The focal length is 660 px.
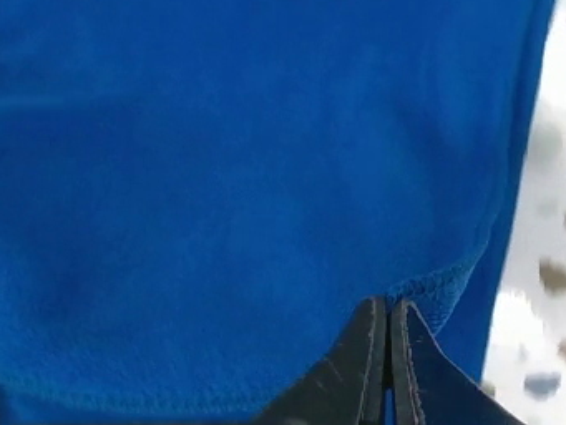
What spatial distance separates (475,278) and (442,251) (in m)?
0.034

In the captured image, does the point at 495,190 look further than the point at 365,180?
No

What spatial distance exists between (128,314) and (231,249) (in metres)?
0.058

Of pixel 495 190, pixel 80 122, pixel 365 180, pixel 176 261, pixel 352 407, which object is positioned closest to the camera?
pixel 352 407

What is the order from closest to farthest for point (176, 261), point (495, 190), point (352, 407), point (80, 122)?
1. point (352, 407)
2. point (495, 190)
3. point (176, 261)
4. point (80, 122)

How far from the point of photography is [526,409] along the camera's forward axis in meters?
0.318

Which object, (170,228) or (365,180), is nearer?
(365,180)

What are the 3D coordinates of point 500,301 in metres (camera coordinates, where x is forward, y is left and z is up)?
(0.316, -0.109, -0.045)

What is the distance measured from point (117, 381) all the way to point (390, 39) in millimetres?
209

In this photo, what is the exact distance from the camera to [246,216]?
1.092ft

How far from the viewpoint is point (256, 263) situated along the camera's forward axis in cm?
32.7

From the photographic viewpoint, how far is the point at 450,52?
0.985 ft

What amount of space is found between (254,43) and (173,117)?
56 millimetres

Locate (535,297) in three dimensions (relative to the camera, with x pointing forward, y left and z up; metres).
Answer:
(0.310, -0.125, -0.042)

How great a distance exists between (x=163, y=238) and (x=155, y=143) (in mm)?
50

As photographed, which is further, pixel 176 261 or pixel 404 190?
pixel 176 261

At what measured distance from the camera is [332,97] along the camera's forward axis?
0.323m

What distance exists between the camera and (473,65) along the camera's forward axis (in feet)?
0.972

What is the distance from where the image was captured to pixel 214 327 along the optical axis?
325 millimetres

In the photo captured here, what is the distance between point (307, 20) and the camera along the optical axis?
32.5cm

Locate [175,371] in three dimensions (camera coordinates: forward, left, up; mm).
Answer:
(322, 51, -76)

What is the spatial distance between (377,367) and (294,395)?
0.018m

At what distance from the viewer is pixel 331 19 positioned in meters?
0.321
